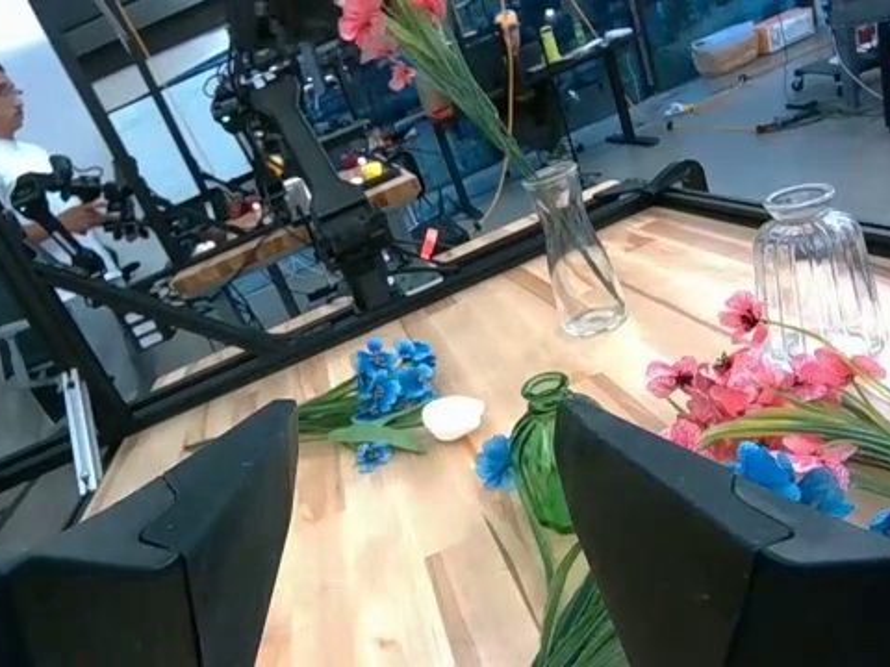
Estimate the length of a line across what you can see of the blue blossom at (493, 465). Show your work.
Physical span ≈ 3.0 cm
Edges: (489, 438), (497, 490)
Apparent span = √((497 − 489)² + (490 − 438)²) = 53 px
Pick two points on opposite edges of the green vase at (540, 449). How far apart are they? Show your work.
Physical span ≈ 8.1 cm
Edges: (539, 375), (543, 525)
Apparent span = √((543 − 539)² + (525 − 375)²) = 150 px
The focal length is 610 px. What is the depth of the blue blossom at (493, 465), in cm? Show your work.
Distance from the camera = focal length × physical span ÷ apparent span = 610 × 3.0 ÷ 53 = 34.5 cm
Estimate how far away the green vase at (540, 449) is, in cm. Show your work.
Distance from the camera = focal length × physical span ÷ apparent span = 610 × 8.1 ÷ 150 = 32.9 cm
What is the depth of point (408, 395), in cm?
46.2
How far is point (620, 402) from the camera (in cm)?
37.4
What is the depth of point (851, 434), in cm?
26.4
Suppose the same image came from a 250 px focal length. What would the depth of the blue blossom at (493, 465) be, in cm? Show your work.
Distance from the camera = focal length × physical span ÷ apparent span = 250 × 3.0 ÷ 53 = 14.2 cm
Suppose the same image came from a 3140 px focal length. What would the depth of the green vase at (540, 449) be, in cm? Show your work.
Distance from the camera = focal length × physical span ÷ apparent span = 3140 × 8.1 ÷ 150 = 169.6 cm
